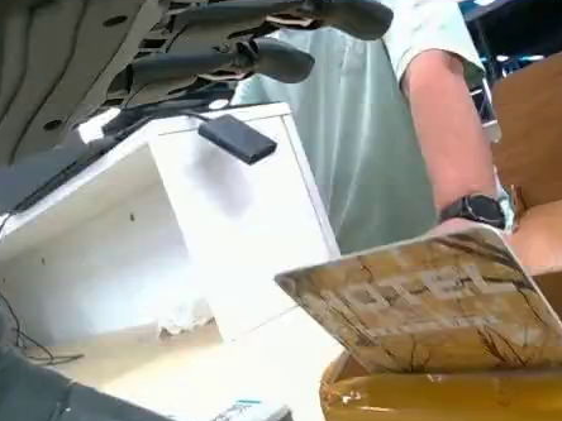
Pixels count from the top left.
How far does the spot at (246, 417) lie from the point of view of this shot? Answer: It's roughly 10.1 inches from the lens.
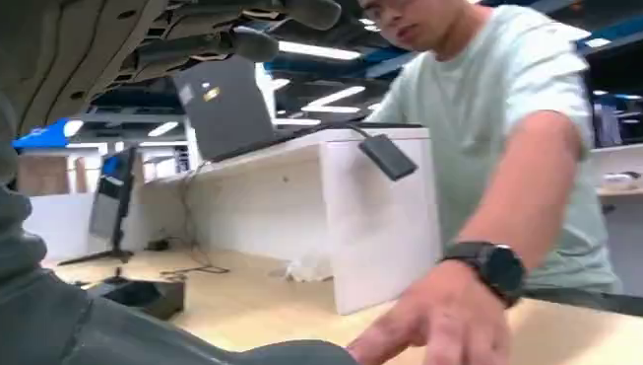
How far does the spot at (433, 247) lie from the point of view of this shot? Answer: It's roughly 25.4 inches from the lens.
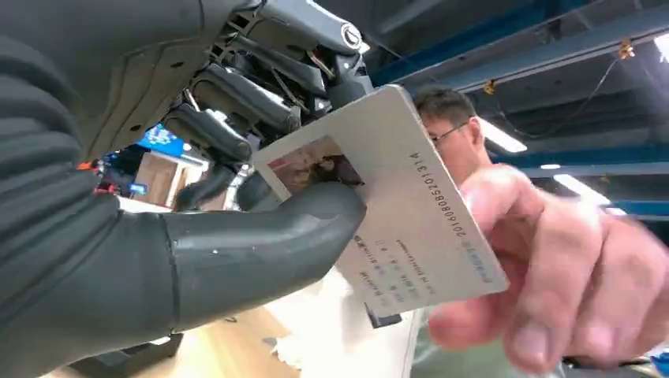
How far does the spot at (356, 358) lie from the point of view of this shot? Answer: It's roughly 20.6 inches from the lens.
